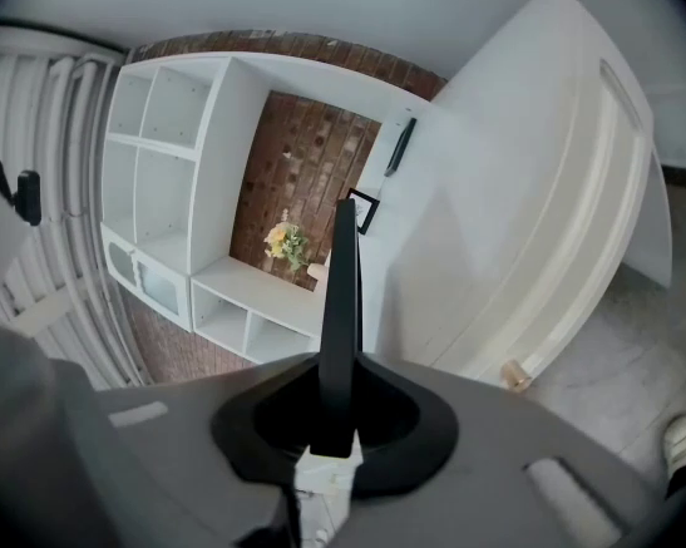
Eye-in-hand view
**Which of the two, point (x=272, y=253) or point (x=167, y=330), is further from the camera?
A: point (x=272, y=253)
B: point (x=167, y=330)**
B

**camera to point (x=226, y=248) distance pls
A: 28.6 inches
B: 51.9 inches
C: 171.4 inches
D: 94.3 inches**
A

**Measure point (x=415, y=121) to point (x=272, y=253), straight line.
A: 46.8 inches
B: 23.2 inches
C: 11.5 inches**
B

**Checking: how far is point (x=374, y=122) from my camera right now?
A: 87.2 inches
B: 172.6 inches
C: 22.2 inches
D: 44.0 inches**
C

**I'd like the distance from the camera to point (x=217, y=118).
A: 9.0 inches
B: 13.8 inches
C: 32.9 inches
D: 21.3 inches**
B

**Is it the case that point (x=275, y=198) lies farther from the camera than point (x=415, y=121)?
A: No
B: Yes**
B

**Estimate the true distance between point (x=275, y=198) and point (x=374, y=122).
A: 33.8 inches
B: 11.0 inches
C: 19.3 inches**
C

